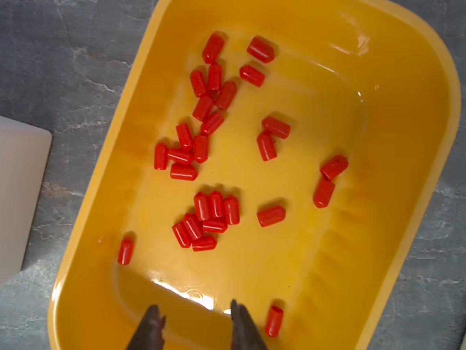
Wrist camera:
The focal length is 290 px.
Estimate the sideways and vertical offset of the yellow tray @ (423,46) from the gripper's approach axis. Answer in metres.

You'd move 0.118 metres right and 0.072 metres up.

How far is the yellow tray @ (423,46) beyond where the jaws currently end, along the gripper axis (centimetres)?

Approx. 9.6 centimetres.

